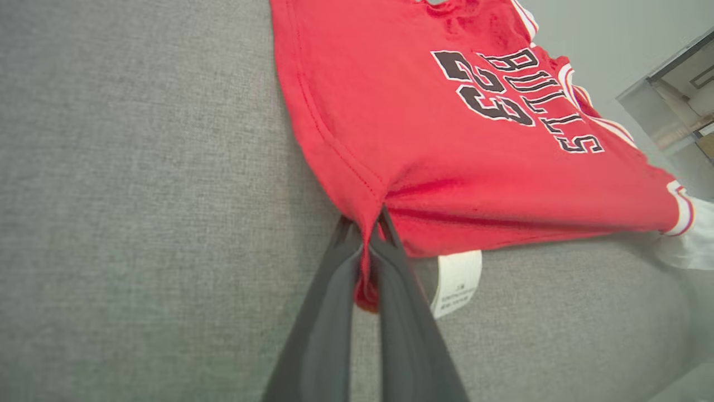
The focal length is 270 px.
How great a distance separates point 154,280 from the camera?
0.331ft

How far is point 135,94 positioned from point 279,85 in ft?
0.235

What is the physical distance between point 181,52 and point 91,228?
104 millimetres

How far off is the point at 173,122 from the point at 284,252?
0.268 ft

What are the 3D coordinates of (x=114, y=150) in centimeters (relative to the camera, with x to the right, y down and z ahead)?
(-10.4, -1.8, 11.3)

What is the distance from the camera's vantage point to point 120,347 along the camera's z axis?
0.296 ft

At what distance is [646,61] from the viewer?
0.868 m

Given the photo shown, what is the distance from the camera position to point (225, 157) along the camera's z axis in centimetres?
13.0

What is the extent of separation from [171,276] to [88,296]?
0.087 ft

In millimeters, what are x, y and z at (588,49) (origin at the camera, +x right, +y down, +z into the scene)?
(727, -450, 820)

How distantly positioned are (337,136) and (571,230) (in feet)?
0.602

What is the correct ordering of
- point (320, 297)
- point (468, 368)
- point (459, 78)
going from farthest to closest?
point (459, 78), point (468, 368), point (320, 297)

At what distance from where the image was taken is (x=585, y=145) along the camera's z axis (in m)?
0.253

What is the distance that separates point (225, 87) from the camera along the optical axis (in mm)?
148

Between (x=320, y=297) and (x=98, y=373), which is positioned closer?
(x=320, y=297)

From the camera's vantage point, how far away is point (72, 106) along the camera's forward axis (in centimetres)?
11.4

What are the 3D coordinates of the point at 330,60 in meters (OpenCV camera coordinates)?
(-0.017, -0.089, 0.183)

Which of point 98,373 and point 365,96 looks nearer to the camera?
point 98,373

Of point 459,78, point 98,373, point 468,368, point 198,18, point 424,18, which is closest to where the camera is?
point 98,373

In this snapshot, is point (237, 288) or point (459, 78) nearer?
point (237, 288)

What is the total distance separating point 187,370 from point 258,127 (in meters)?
0.111

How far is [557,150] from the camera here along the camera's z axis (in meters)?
0.228

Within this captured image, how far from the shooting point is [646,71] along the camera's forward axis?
901 mm
